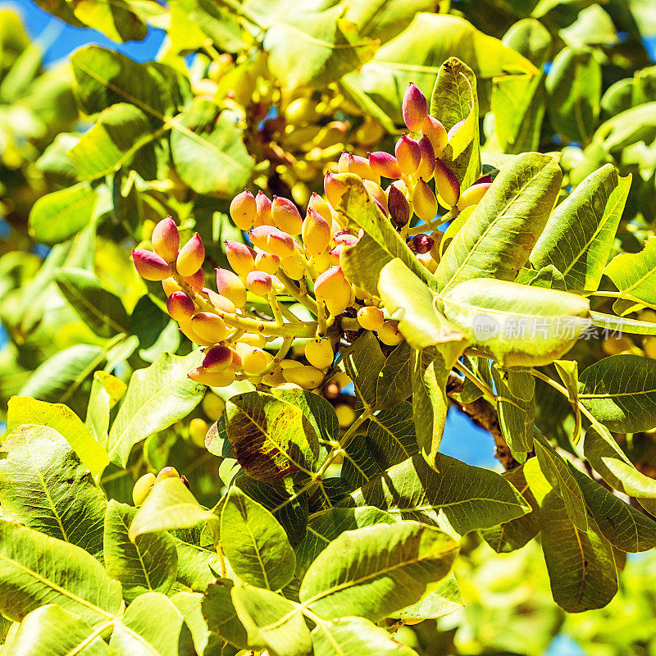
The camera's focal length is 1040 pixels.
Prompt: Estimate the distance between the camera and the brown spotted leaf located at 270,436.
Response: Approx. 42.8 centimetres

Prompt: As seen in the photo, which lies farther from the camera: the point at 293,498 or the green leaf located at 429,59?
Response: The green leaf located at 429,59

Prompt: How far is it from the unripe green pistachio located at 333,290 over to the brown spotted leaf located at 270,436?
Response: Approx. 6.6 centimetres

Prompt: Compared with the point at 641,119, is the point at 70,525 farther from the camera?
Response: No

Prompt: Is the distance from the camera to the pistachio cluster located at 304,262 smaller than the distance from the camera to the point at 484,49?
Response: Yes

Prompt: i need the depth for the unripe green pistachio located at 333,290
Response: Approx. 43.4 centimetres

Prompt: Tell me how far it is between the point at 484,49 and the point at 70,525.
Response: Approx. 33.6 centimetres

